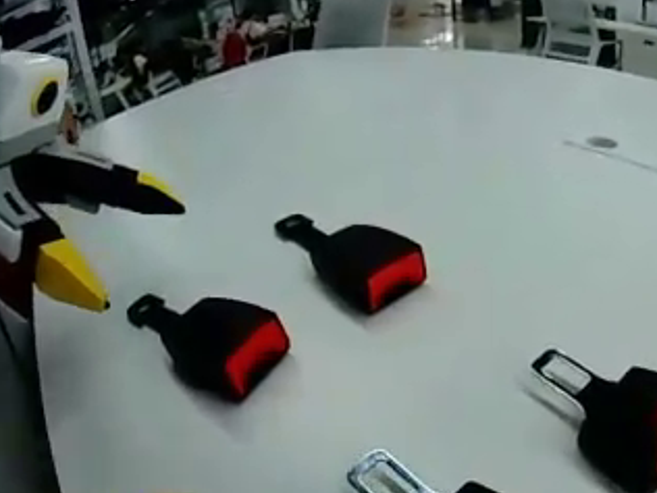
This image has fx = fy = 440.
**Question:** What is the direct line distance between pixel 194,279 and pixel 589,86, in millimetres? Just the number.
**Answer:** 866

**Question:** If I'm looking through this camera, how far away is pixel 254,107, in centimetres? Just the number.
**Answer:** 98.8

